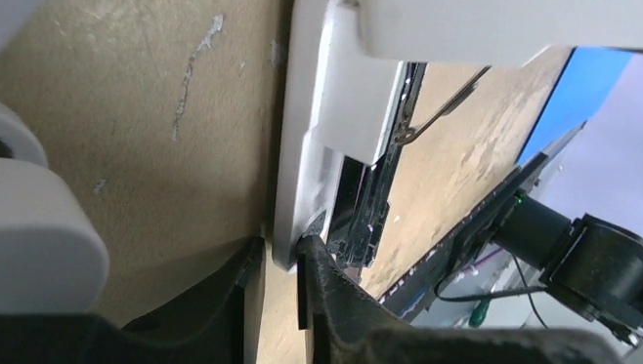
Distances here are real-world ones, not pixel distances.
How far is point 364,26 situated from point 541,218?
409 millimetres

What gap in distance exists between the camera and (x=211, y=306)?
0.08 meters

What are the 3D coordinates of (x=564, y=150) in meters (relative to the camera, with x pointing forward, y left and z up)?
(0.637, -0.363, 0.047)

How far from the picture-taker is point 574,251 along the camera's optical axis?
15.97 inches

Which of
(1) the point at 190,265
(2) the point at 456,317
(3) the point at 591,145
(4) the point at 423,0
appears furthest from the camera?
(3) the point at 591,145

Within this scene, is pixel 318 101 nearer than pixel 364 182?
Yes

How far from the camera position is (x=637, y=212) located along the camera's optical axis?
65.0cm

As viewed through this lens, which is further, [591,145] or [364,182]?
[591,145]

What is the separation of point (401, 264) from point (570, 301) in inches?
7.74

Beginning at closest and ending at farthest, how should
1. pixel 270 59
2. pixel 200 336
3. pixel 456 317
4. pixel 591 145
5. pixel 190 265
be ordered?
pixel 200 336 < pixel 270 59 < pixel 190 265 < pixel 456 317 < pixel 591 145

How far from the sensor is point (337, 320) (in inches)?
3.00

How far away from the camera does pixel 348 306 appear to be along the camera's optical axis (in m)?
0.08

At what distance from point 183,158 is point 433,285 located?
1.200ft

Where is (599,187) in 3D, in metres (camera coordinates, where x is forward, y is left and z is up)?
(0.676, -0.440, -0.009)

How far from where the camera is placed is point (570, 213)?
0.72 m

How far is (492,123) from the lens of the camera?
29.6 centimetres

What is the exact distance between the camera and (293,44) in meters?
0.10

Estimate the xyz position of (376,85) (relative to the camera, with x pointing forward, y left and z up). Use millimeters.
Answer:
(100, -13, 23)

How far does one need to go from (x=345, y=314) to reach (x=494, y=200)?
1.300ft

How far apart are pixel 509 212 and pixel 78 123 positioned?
441 millimetres

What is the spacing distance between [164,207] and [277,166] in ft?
0.13

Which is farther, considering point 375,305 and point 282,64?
point 282,64

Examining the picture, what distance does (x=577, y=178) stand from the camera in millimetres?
695
